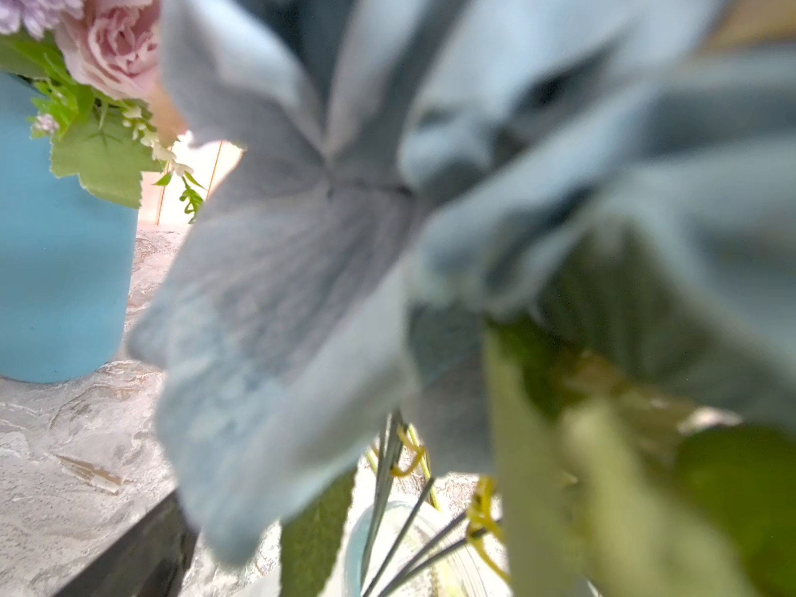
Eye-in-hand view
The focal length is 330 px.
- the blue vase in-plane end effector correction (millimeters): 192 left, 29 up
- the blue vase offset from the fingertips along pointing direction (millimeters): 146
